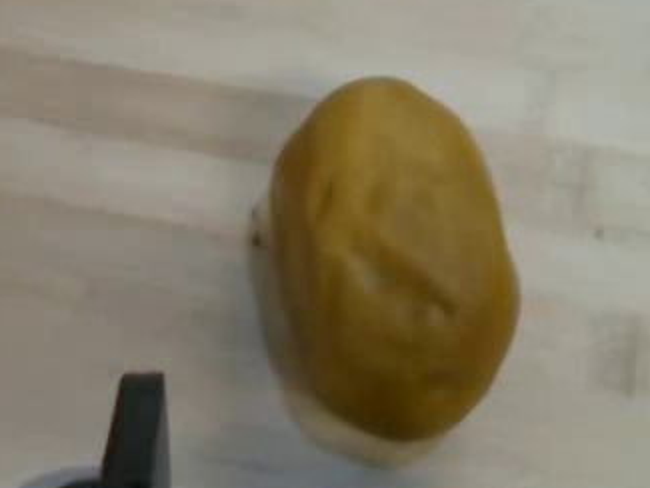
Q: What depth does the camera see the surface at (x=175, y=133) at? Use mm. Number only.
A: 360
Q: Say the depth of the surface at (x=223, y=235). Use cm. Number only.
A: 34.6
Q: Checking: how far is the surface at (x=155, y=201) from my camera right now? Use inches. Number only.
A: 13.8
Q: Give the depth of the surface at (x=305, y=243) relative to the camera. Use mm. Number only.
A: 294
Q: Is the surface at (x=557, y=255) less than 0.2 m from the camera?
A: no
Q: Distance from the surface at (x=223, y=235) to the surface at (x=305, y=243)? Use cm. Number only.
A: 5.8
